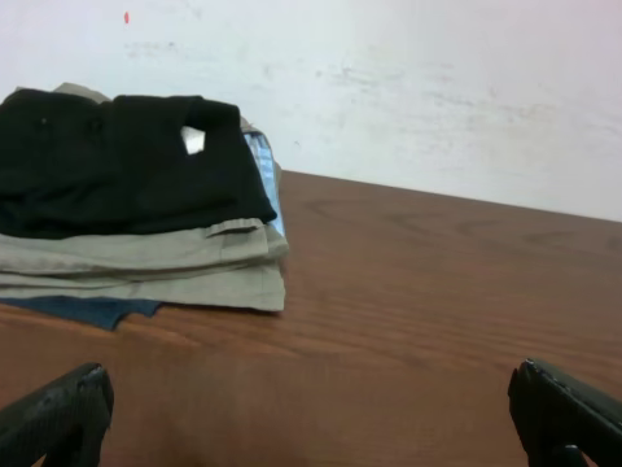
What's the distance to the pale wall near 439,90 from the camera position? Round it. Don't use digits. Fifty-seven centimetres.
